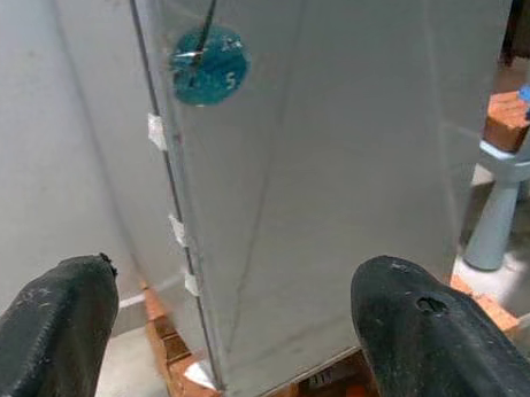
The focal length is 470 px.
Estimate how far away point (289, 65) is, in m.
0.437
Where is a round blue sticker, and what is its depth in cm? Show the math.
Pixel: (210, 64)
Edges: (205, 40), (215, 104)
Apparent size = sqrt((215 - 205)**2 + (104 - 40)**2) = 65 px
Physical size ~ 5.4 cm
Distance from the camera = focal length * physical size / apparent size = 470 * 5.4 / 65 = 39.0 cm
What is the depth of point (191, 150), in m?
0.438
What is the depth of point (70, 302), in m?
0.075
